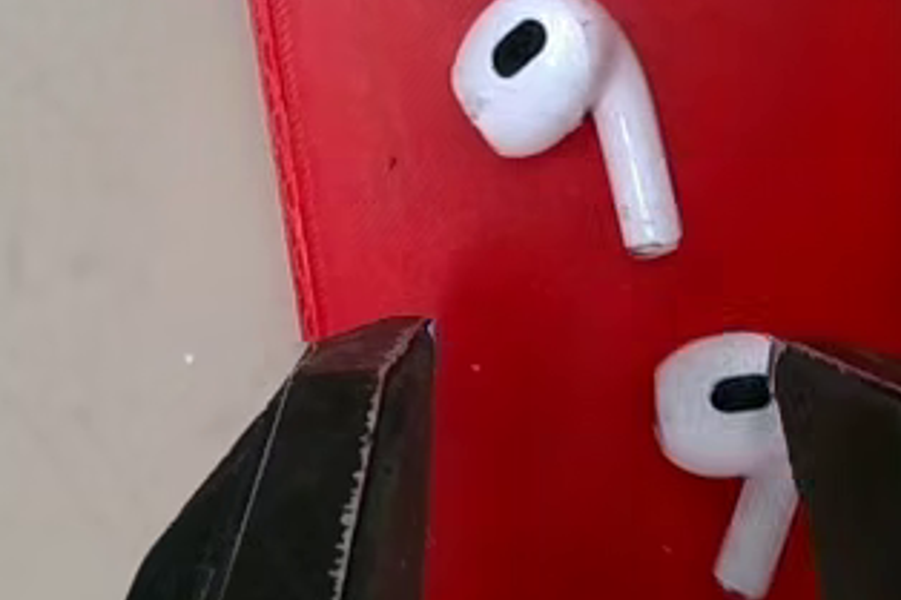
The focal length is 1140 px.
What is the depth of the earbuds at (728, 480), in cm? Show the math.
True size ≈ 3.1 cm
Edge pixels: (706, 336), (747, 597)
Size in pixels = √((747 - 706)² + (597 - 336)²) = 264 px
Distance from the camera = focal length × true size / size in pixels = 1140 × 3.1 / 264 = 13.4 cm
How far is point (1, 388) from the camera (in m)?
0.137
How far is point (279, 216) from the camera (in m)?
0.134
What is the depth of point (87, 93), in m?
0.131
